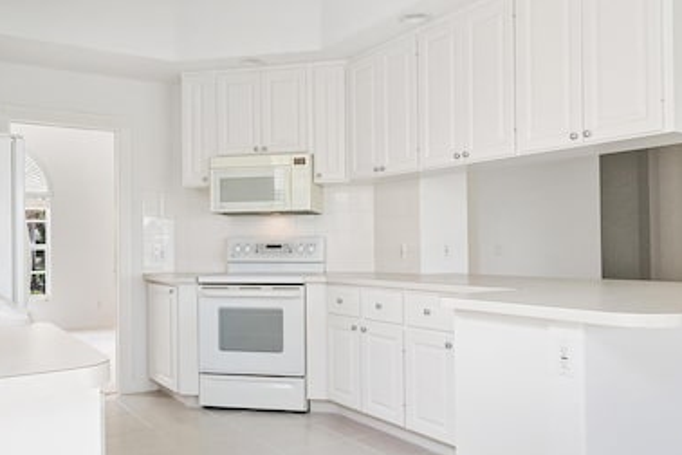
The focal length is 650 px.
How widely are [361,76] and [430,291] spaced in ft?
5.41

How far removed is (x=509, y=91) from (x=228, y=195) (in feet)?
6.92

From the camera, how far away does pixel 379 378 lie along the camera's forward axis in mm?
3576

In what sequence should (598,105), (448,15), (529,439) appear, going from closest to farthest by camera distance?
(529,439) → (598,105) → (448,15)

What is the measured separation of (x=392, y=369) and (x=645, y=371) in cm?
156

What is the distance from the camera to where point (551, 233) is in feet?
23.2

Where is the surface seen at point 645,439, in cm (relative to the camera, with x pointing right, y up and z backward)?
(98, -69, -211)

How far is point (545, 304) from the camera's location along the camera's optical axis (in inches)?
80.2

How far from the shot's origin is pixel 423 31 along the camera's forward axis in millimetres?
3667

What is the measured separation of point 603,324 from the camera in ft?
5.90

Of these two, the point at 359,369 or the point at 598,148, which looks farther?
the point at 359,369

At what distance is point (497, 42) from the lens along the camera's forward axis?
319 centimetres

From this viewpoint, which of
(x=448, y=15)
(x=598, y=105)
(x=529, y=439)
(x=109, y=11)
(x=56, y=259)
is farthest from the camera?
(x=56, y=259)

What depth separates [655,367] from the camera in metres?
2.16

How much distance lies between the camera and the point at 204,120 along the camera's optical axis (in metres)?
4.57

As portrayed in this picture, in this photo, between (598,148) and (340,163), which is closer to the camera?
(598,148)

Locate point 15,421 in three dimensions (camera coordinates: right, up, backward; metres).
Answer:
(-0.56, -0.33, -1.10)

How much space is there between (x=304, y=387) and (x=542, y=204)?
4111 millimetres

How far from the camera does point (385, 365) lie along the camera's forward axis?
354cm

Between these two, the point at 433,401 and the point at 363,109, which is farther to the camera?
the point at 363,109

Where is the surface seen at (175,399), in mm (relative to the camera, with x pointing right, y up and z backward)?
(-1145, -1195, -4453)

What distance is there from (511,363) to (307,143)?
2546mm

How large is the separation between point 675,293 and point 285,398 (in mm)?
2428
